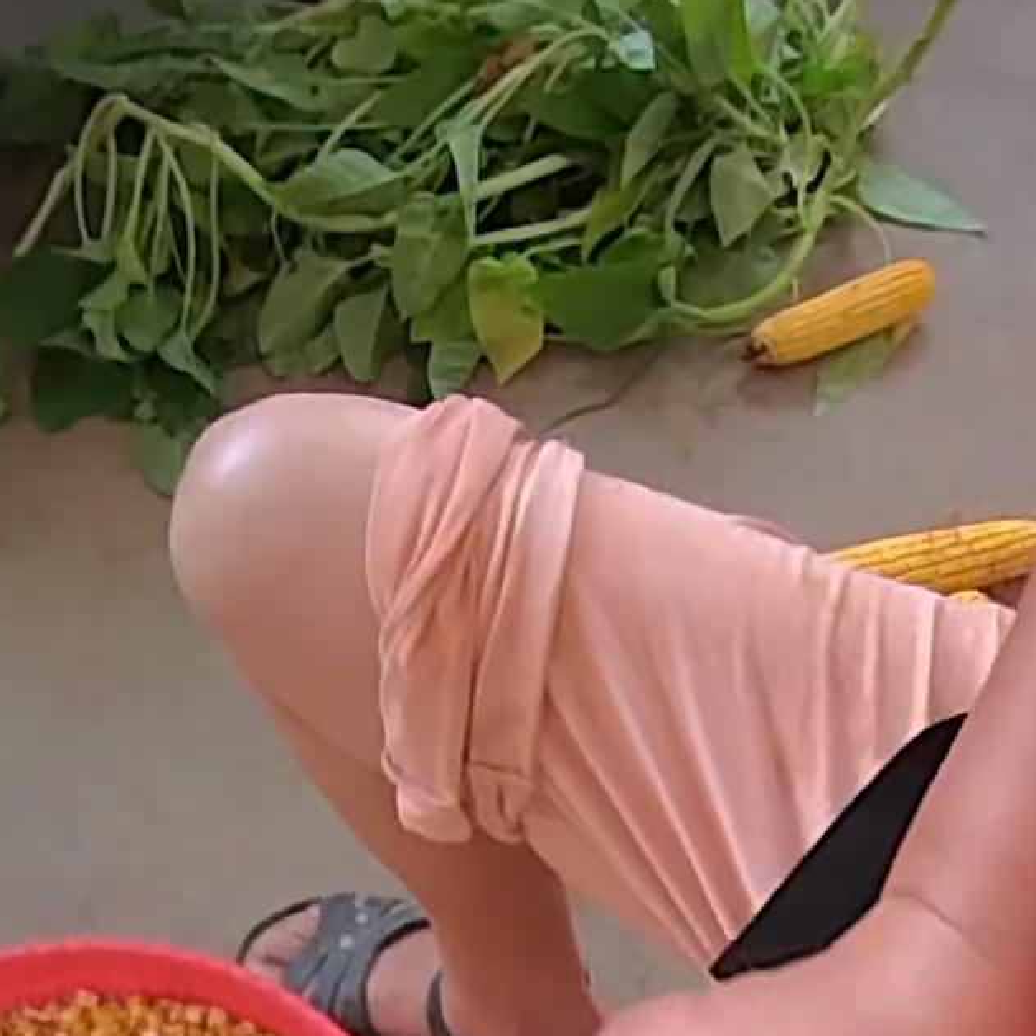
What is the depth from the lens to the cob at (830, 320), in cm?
111.7
